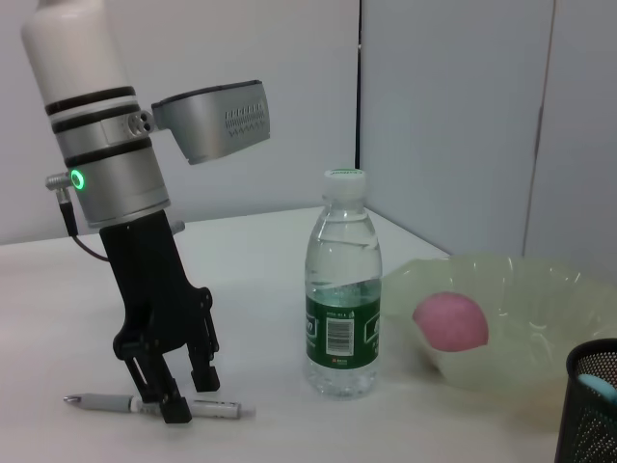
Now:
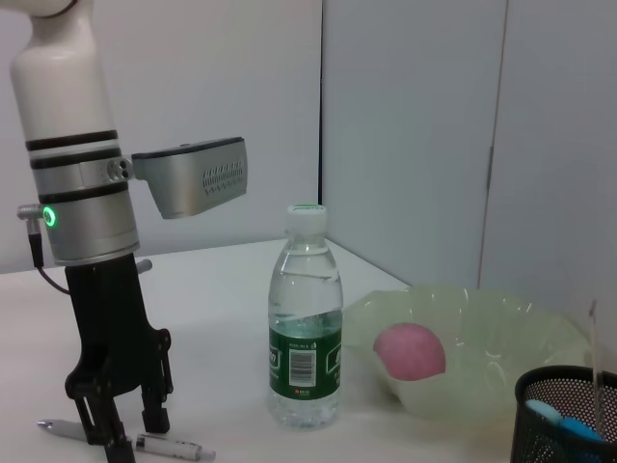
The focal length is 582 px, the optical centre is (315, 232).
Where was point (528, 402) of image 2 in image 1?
[580, 377]
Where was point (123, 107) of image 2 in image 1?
[159, 73]
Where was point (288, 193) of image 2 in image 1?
[325, 160]
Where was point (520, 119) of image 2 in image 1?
[573, 77]
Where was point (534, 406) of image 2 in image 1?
[586, 381]
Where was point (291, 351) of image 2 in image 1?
[328, 320]
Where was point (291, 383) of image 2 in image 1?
[328, 352]
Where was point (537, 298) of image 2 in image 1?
[587, 268]
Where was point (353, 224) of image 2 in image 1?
[391, 192]
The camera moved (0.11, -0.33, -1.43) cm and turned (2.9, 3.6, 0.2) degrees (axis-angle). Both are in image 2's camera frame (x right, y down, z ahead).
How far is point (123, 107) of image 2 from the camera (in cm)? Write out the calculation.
In image 1: (159, 73)
Lens distortion: small
Corrected for the turn = (159, 73) rotated by (-2.9, -3.6, -0.2) degrees = (121, 102)
Disparity in y = 102 − 107 = -5 px, too small to triangulate
Estimated depth ≈ 84.3 cm
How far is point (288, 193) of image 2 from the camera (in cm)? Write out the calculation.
In image 1: (325, 160)
Lens distortion: small
Corrected for the turn = (325, 160) rotated by (-2.9, -3.6, -0.2) degrees = (288, 190)
Disparity in y = 190 − 193 = -3 px, too small to triangulate
Estimated depth ≈ 98.2 cm
